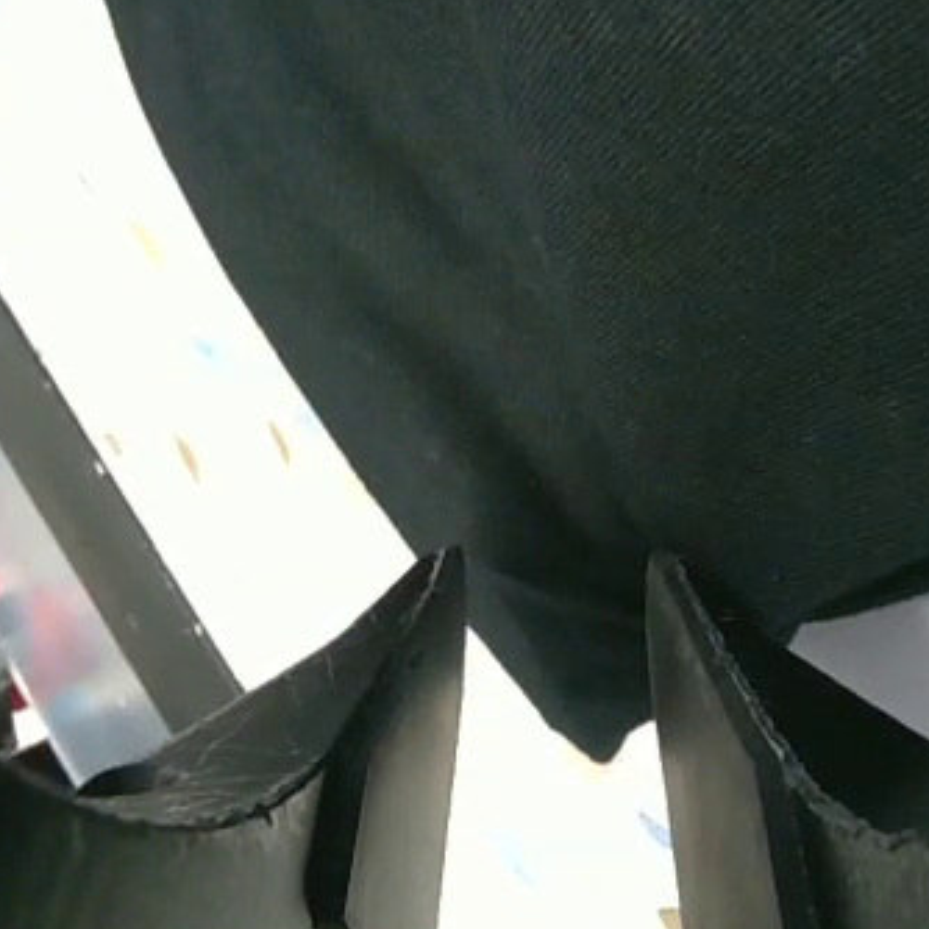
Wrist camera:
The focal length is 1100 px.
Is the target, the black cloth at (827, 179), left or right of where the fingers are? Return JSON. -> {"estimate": "right"}
